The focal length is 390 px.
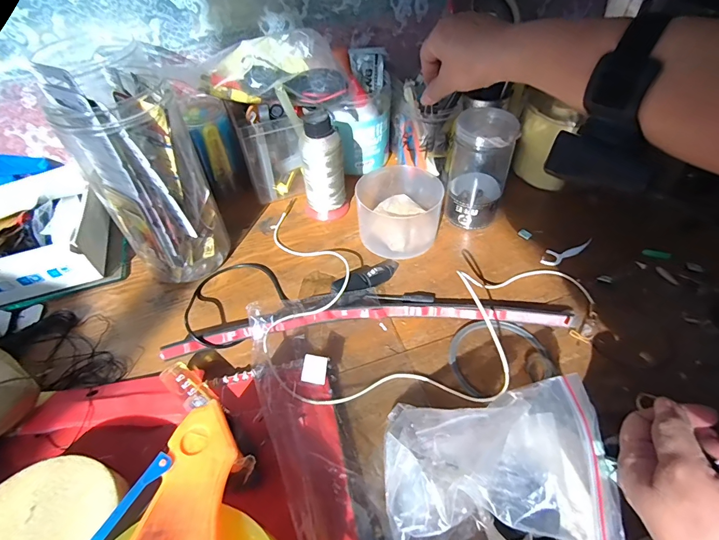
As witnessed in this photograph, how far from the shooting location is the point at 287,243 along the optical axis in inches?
18.48

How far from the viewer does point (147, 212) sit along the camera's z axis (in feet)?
1.18

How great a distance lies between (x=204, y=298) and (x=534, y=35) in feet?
1.26

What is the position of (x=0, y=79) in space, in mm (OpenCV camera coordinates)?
(-384, -203, 414)

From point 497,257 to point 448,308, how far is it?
10.4 cm

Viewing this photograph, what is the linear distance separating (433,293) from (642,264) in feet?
0.74

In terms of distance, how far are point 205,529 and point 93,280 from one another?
32.9cm

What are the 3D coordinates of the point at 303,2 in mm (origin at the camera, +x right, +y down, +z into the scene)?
(-69, -327, 474)

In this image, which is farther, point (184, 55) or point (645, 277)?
point (184, 55)

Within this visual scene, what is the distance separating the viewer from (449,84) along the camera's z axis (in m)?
0.36

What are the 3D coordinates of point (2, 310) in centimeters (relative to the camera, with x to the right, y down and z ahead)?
(-37.6, 4.2, 40.8)

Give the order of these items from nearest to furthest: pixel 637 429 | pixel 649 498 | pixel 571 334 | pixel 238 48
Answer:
pixel 649 498, pixel 637 429, pixel 571 334, pixel 238 48

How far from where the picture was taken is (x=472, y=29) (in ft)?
1.08

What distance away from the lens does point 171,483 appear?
0.22m

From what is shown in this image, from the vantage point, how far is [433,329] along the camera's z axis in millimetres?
376

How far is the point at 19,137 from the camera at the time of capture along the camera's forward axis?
0.45 meters

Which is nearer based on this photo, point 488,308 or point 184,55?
point 488,308

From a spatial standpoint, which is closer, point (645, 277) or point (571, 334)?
point (571, 334)

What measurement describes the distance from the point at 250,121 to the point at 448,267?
0.28 meters

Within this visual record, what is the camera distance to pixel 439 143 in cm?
46.1

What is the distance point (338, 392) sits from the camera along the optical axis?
13.12 inches

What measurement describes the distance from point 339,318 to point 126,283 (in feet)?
0.82

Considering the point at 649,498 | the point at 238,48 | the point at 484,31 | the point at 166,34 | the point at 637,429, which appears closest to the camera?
the point at 649,498
